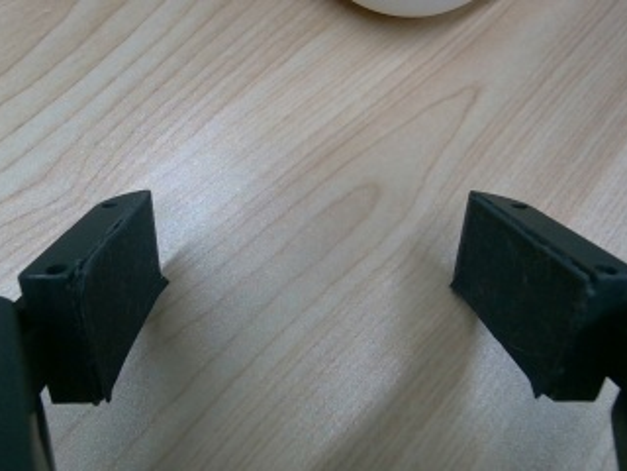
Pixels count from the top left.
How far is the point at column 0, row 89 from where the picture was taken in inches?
4.9
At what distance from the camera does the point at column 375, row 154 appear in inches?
5.0
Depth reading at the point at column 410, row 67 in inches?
5.6
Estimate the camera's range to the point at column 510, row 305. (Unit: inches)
3.4
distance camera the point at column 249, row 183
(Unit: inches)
4.7
